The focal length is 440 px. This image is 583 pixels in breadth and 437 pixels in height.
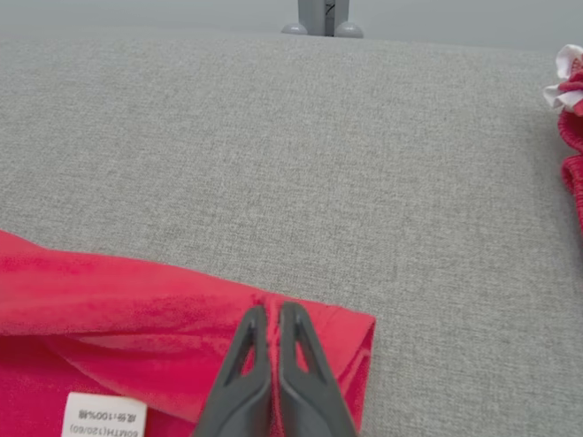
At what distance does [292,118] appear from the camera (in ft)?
0.855

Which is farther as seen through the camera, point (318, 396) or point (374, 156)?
point (374, 156)

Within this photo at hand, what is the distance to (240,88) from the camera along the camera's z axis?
285 mm

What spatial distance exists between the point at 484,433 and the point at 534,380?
29mm

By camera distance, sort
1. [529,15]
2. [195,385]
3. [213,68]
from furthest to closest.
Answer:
[529,15], [213,68], [195,385]

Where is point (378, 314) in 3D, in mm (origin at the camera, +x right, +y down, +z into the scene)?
(35, 38, 175)

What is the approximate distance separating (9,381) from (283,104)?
0.203 m

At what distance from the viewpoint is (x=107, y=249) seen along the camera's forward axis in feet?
0.654

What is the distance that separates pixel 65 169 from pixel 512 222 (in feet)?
0.760

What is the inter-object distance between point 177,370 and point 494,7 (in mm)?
574

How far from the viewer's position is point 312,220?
206 millimetres

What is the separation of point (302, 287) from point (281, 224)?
0.035m

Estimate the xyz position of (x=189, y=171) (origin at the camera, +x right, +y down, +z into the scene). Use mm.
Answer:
(-54, -25, 232)

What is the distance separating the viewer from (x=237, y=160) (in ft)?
0.776

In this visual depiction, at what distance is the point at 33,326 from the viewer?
0.141 m

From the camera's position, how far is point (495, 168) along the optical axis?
22.8 centimetres

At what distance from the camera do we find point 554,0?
519 millimetres

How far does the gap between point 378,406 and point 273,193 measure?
0.110 metres

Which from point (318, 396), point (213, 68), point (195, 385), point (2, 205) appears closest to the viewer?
point (318, 396)

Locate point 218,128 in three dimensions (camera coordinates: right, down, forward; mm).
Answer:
(-42, -52, 256)

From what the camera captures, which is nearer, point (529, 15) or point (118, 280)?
point (118, 280)

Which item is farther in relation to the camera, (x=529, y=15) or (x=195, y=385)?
(x=529, y=15)

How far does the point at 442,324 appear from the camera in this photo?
0.172 metres
